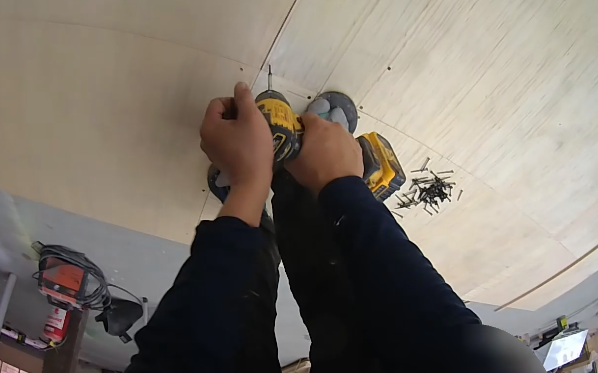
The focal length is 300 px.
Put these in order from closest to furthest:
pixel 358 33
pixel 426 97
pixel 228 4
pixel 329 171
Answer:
pixel 329 171 → pixel 228 4 → pixel 358 33 → pixel 426 97

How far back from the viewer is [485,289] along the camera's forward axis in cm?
131.5

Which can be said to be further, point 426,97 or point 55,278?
point 55,278

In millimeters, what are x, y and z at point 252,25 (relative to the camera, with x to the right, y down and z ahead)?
(-77, -292, 484)

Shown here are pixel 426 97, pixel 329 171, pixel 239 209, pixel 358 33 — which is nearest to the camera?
pixel 239 209

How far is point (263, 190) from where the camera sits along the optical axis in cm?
33.0

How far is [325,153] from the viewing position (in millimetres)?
375

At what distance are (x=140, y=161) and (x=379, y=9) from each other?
648 millimetres

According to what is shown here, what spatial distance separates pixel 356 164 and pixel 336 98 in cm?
24.3

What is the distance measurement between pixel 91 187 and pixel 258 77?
584mm

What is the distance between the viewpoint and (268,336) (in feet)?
1.43

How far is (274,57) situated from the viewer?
1.762ft

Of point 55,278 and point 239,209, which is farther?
point 55,278

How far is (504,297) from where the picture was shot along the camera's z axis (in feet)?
4.66

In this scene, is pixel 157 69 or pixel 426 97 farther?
pixel 426 97

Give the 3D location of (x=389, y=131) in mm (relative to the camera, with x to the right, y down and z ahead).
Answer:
(205, -128, 664)

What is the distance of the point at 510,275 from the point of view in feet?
4.01

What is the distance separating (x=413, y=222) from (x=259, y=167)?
714 mm

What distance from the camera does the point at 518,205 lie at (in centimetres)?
85.3

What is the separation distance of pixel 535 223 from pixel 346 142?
1.03m

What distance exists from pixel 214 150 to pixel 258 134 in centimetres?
5.6

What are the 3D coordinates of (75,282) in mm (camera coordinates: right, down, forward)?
(-1056, 421, 1093)

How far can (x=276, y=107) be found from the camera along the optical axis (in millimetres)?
385
